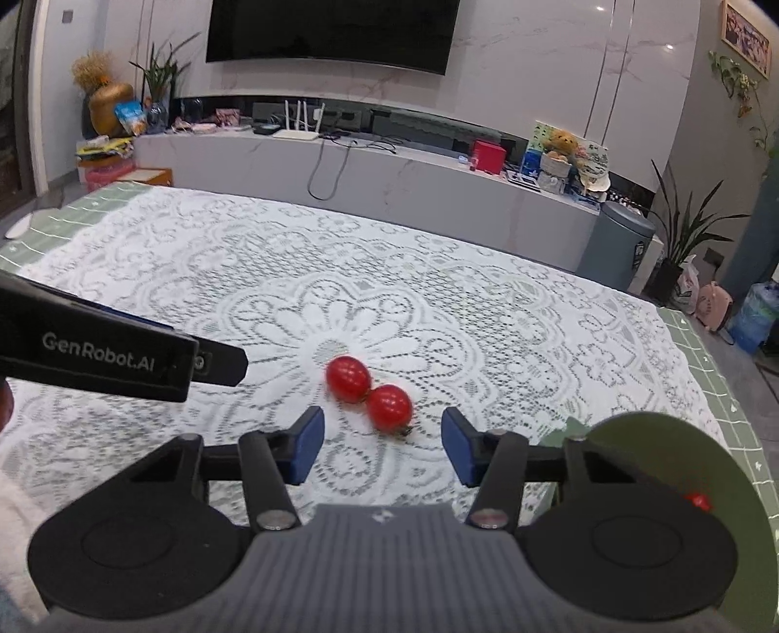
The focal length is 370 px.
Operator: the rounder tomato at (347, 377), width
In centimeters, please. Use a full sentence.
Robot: From the image, the width of the rounder tomato at (347, 377) is estimated at 3.4 centimetres.
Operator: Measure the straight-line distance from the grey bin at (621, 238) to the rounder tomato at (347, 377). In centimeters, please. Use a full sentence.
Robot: The segment joining the grey bin at (621, 238) and the rounder tomato at (347, 377) has a length of 136.0 centimetres.
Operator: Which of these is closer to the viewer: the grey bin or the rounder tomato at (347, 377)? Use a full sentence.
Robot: Of the grey bin and the rounder tomato at (347, 377), the camera is closer to the rounder tomato.
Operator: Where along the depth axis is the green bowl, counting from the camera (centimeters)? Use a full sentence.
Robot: In this image, the depth of the green bowl is roughly 17.0 centimetres.
